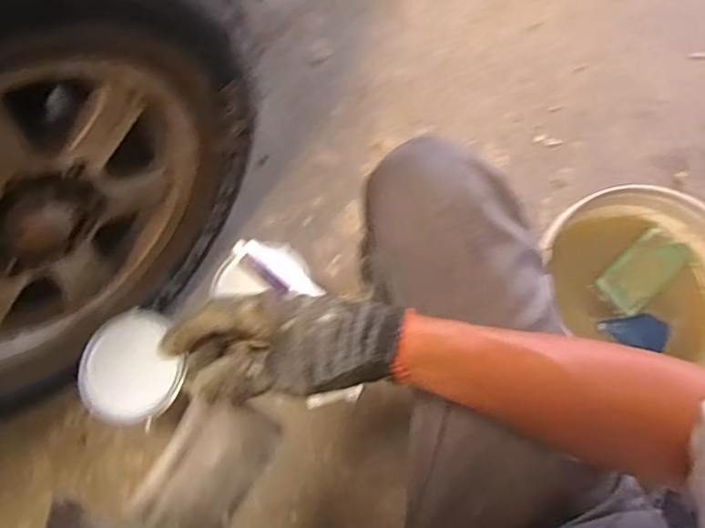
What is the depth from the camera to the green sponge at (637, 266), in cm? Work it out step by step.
Opposite edges: (615, 314), (686, 245)
True span across the line of sight ≈ 13.5 cm
Span in the image = √((686 - 615)² + (314 - 245)²) = 99 px
Focal length ≈ 570 px
Depth = focal length · true span / span in the image = 570 · 13.5 / 99 = 77.7 cm
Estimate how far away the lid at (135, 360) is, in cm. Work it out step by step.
Opposite edges: (131, 309), (131, 425)
True span across the line of sight ≈ 15.6 cm
Span in the image = 425 - 309 = 116 px
Depth = focal length · true span / span in the image = 570 · 15.6 / 116 = 76.7 cm
